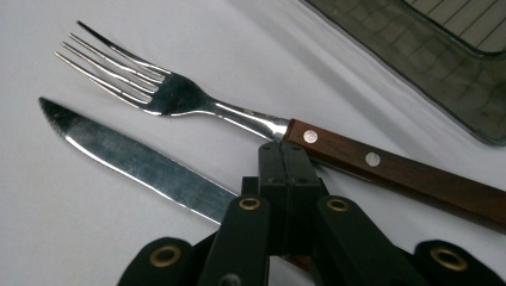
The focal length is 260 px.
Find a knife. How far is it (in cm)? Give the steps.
Position in the image: (115, 150)
Edge pixels: (123, 175), (139, 143)
Apparent size = sqrt((139 - 123)^2 + (175 - 143)^2) = 36 px
Real size ≈ 1.5 cm
Depth = focal length * real size / apparent size = 260 * 1.5 / 36 = 10.8 cm
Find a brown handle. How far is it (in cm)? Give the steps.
Position in the image: (457, 194)
Edge pixels: (393, 188), (404, 159)
Apparent size = sqrt((404 - 393)^2 + (188 - 159)^2) = 31 px
Real size ≈ 1.3 cm
Depth = focal length * real size / apparent size = 260 * 1.3 / 31 = 10.9 cm
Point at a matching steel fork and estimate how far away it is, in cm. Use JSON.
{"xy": [155, 89], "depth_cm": 12.5}
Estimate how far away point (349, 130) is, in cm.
11.9
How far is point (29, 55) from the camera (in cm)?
13.3
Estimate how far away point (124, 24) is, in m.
0.141
